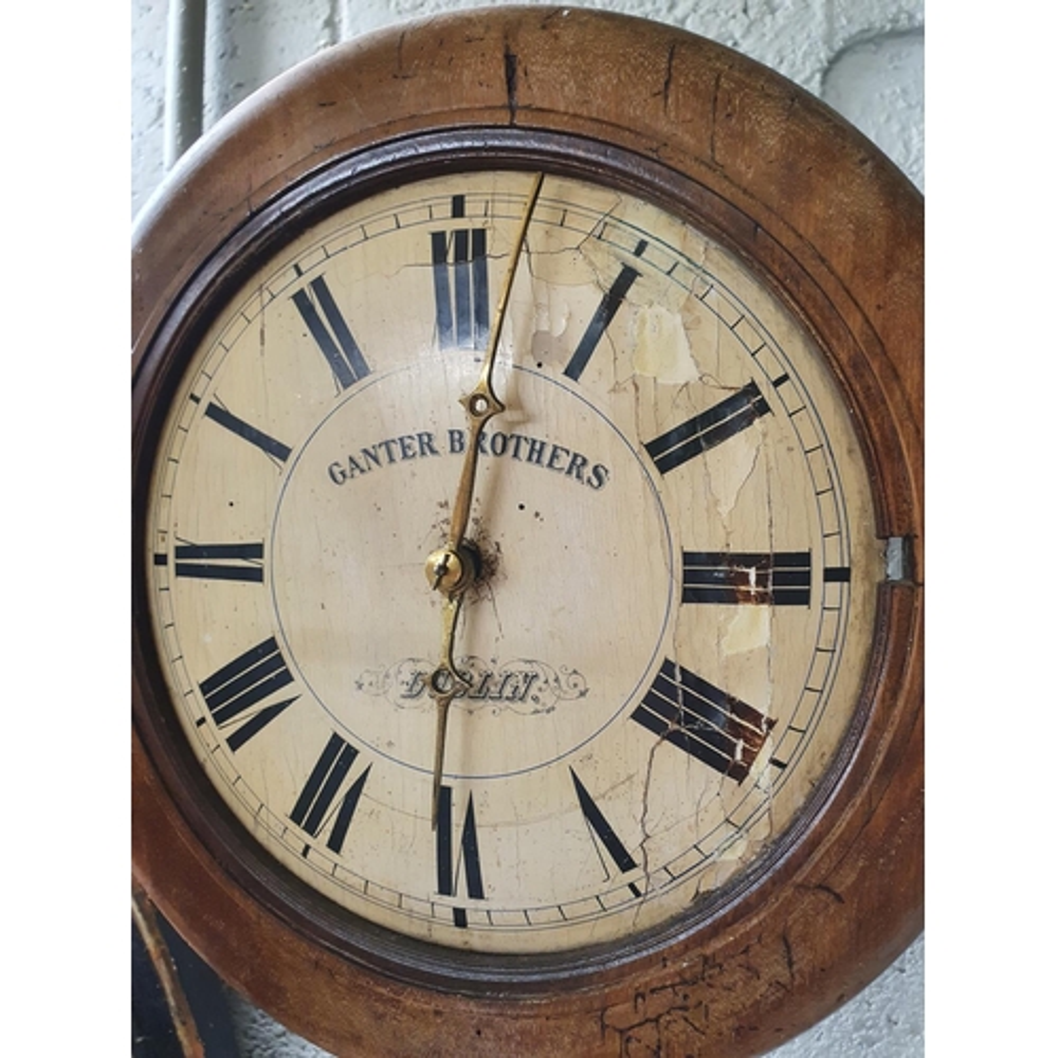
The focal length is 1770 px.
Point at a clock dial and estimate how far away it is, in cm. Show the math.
Pixel: (572, 591)
Endpoints: (432, 178), (591, 940)
Span in pixels = √((591 − 432)² + (940 − 178)²) = 778 px
True span ≈ 29.9 cm
Distance = focal length × true span / span in pixels = 1770 × 29.9 / 778 = 68.0 cm
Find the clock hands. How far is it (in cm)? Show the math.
Pixel: (464, 555)
Endpoints: (432, 815), (540, 174)
Span in pixels = √((540 − 432)² + (815 − 174)²) = 650 px
True span ≈ 24.6 cm
Distance = focal length × true span / span in pixels = 1770 × 24.6 / 650 = 67.0 cm
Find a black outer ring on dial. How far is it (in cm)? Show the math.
Pixel: (144, 650)
Endpoints: (405, 142), (436, 987)
Span in pixels = √((436 − 405)² + (987 − 142)²) = 846 px
True span ≈ 33.1 cm
Distance = focal length × true span / span in pixels = 1770 × 33.1 / 846 = 69.3 cm
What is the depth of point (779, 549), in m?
0.653
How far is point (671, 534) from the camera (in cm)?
66.4
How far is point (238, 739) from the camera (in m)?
0.725
